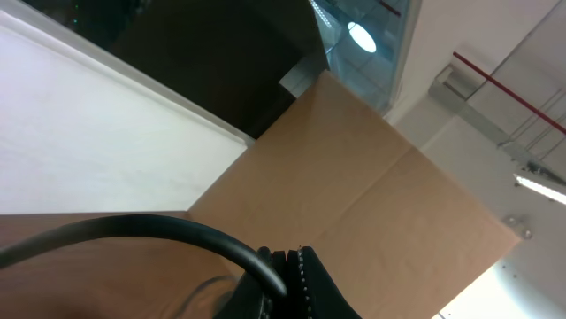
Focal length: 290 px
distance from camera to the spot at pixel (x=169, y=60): 64 centimeters.
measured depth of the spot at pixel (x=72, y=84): 47 centimeters.
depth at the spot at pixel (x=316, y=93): 104 centimeters.
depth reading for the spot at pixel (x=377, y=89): 270 centimeters.
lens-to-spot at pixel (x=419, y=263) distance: 88 centimeters.
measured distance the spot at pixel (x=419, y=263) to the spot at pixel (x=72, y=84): 97 centimeters.
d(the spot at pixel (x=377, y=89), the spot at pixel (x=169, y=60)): 239 centimeters.
